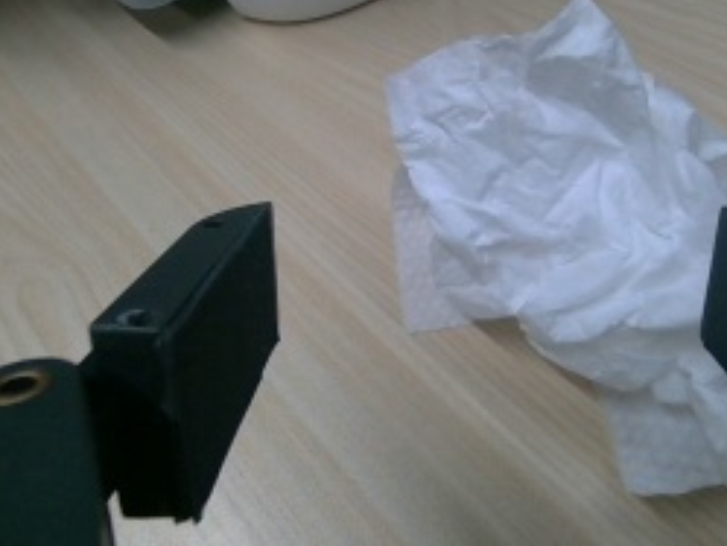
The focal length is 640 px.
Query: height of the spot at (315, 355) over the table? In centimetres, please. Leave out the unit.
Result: 0.0
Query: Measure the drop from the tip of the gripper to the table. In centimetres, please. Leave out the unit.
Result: 5.5
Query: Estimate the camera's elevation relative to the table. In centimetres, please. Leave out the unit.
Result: 14.7
